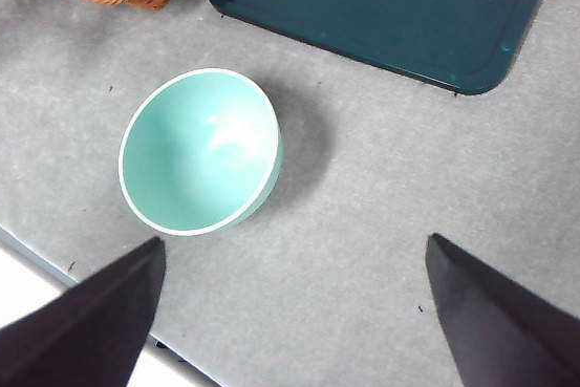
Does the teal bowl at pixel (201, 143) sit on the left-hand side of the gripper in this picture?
Yep

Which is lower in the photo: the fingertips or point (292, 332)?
In the photo, point (292, 332) appears lower than the fingertips.

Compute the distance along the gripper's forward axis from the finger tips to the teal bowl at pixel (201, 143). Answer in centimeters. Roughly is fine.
Counting only the direction the gripper points, the teal bowl at pixel (201, 143) is ahead of the jaw tips by 25 cm.

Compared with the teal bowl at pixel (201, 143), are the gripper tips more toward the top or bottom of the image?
The gripper tips are nearer the bottom of the image than the teal bowl at pixel (201, 143).

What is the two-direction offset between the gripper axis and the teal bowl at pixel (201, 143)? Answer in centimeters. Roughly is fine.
In the gripper's own frame, pointing the fingers straight at the teal bowl at pixel (201, 143) calls for a shift of 8 cm left and 7 cm down.

